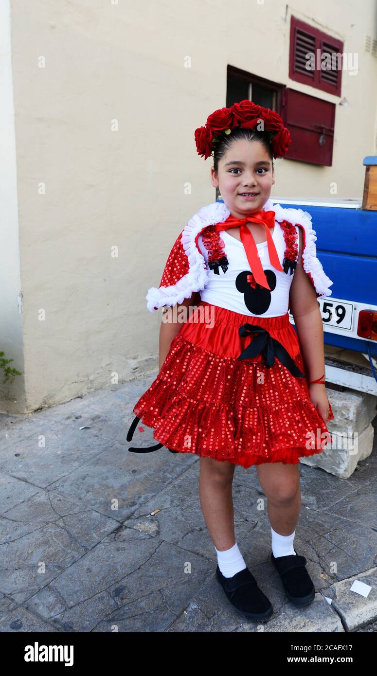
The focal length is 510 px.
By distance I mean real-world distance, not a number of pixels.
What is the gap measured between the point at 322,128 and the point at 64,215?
365 cm

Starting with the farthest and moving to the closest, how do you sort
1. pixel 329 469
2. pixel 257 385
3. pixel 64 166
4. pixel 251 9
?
1. pixel 251 9
2. pixel 64 166
3. pixel 329 469
4. pixel 257 385

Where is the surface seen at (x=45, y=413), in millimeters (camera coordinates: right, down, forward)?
(-947, 498, 3387)

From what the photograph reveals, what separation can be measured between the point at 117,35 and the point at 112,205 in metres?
1.12

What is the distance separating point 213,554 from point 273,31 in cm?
469

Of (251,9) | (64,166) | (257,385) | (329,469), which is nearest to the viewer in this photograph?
(257,385)

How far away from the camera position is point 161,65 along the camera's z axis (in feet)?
12.4

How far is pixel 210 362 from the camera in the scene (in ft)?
5.52

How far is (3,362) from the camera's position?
10.6 feet

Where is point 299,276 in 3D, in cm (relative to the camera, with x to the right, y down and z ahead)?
(40, -22, 183)

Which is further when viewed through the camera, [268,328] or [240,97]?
[240,97]

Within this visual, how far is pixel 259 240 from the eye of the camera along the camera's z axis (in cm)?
175

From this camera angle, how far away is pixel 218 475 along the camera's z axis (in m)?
1.80

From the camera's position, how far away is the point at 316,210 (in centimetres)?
265

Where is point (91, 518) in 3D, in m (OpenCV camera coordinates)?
(-0.45, 0.83, 2.35)

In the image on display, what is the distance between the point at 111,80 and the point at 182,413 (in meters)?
2.72

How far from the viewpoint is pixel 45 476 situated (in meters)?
2.70

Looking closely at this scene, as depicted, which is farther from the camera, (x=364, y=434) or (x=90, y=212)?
(x=90, y=212)

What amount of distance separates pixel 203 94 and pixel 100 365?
234cm

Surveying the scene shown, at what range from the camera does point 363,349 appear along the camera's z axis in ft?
8.39

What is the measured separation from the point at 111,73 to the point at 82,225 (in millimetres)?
1047

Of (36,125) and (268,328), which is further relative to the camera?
(36,125)

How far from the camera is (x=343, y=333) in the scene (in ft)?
8.43
